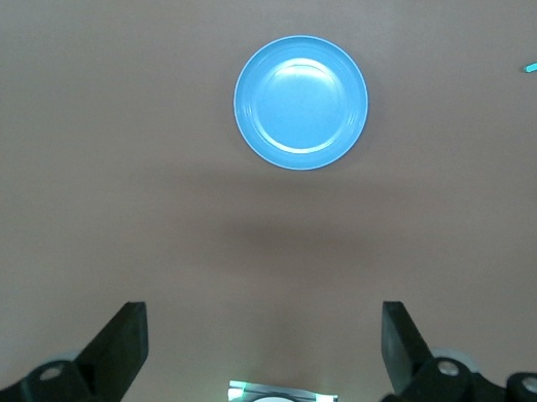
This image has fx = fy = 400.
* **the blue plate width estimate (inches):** 7.8
